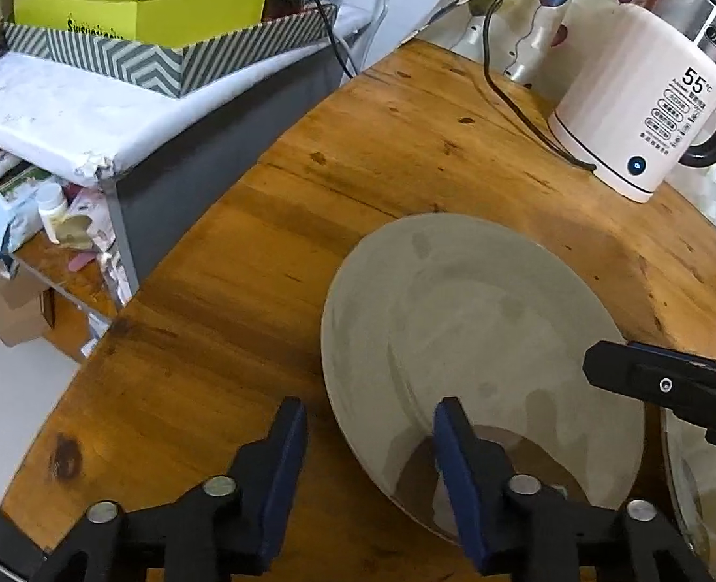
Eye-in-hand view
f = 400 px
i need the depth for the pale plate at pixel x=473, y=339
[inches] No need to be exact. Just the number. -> 6
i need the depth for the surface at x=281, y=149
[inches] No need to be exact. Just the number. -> 8
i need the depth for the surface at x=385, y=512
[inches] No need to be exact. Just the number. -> 5
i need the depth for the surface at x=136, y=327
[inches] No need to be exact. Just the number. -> 5
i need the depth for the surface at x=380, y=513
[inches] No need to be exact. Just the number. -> 5
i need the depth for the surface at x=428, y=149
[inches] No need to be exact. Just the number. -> 10
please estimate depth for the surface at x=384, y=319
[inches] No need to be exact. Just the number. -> 6
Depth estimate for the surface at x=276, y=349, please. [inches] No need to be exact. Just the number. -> 6
